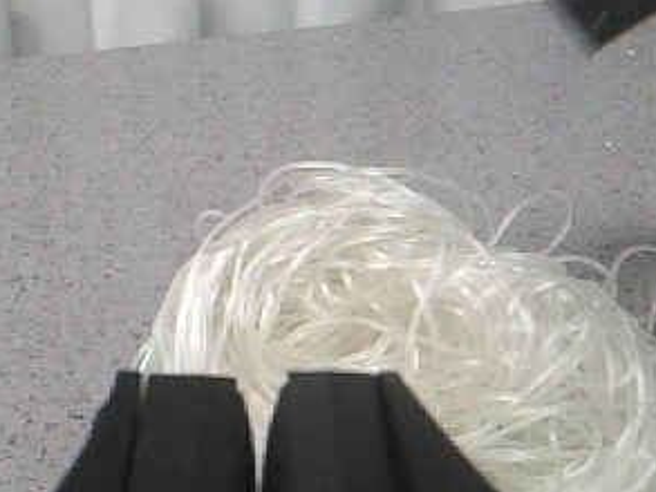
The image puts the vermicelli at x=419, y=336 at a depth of 322 millimetres.
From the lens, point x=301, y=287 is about 329 millimetres away.
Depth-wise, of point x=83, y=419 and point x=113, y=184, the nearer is point x=83, y=419.
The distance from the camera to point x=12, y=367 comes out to 423 millimetres.
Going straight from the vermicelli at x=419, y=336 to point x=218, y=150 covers 272 millimetres.
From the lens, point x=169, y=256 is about 486 millimetres away.
